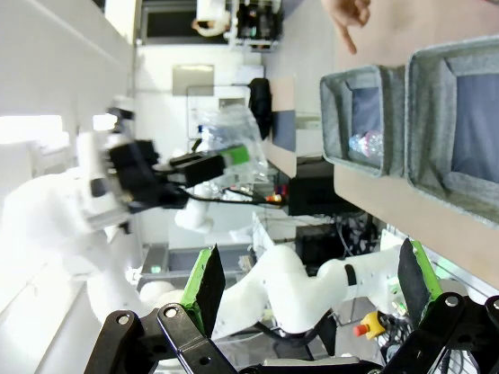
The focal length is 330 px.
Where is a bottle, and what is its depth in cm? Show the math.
Position in the image: (368, 144)
Endpoints: (365, 132), (365, 155)
Apparent size = 155 - 132 = 23 px
Physical size ~ 5.0 cm
Distance = focal length * physical size / apparent size = 330 * 5.0 / 23 = 71.7 cm
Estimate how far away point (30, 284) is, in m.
1.738
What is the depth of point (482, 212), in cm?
38.7
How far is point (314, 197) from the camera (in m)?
1.992
